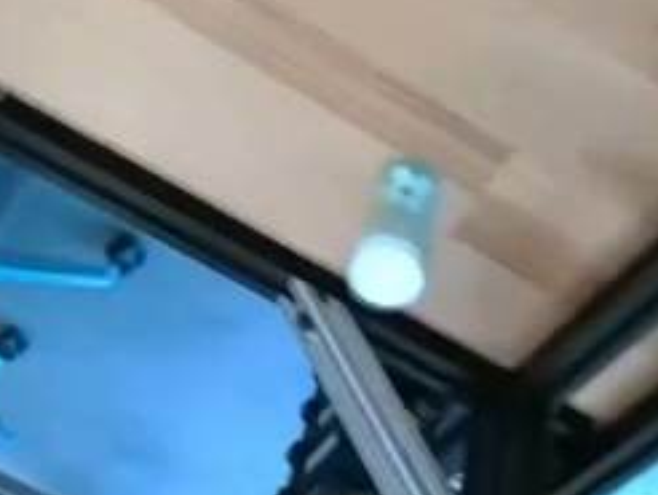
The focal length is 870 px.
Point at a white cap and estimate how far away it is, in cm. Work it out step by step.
Position in the image: (386, 268)
Endpoints: (386, 234), (386, 309)
Apparent size = 309 - 234 = 75 px
Physical size: about 2.6 cm
Distance = focal length * physical size / apparent size = 870 * 2.6 / 75 = 30.2 cm
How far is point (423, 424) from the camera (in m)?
0.398
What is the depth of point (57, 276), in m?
1.448
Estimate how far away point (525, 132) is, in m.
0.314
